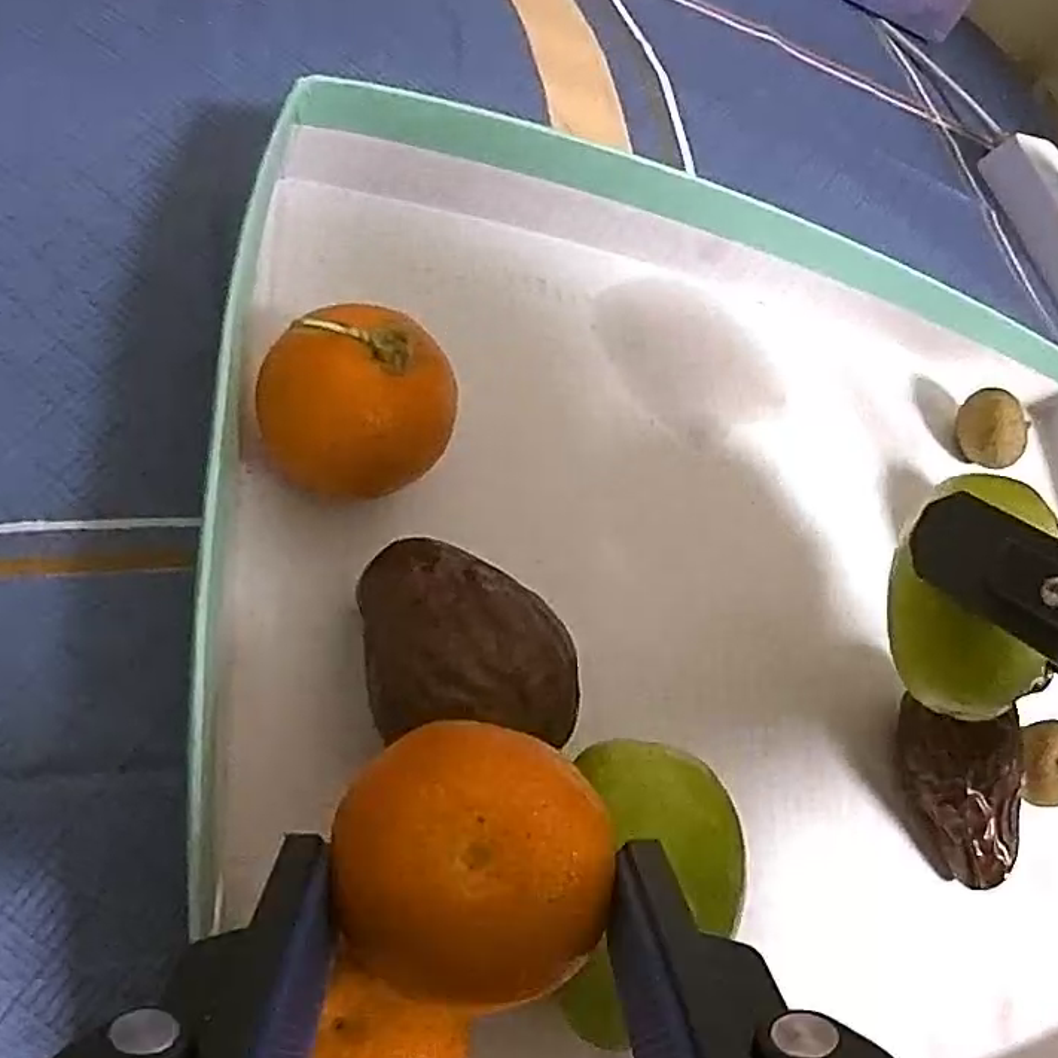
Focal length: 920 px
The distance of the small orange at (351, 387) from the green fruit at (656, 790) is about 8.2 centimeters.
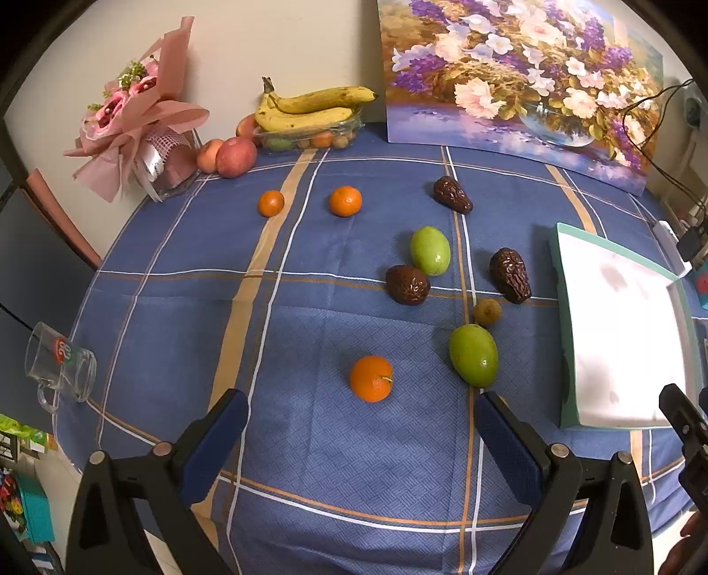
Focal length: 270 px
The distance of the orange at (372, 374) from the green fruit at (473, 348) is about 7.9 centimeters.
